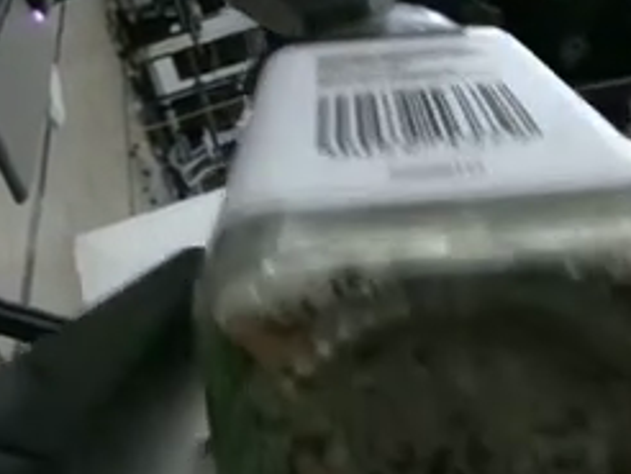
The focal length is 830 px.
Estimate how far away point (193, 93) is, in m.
5.535
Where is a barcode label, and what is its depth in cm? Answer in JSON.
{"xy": [398, 121], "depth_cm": 9.1}
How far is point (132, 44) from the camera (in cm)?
557.5
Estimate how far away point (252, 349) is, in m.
0.066
